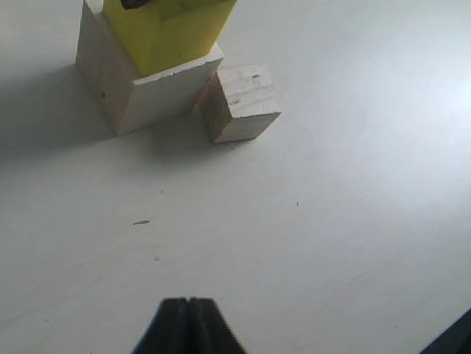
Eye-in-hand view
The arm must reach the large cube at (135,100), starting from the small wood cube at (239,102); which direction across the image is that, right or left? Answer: Left.
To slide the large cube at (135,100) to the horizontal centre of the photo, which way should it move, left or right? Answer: Right.
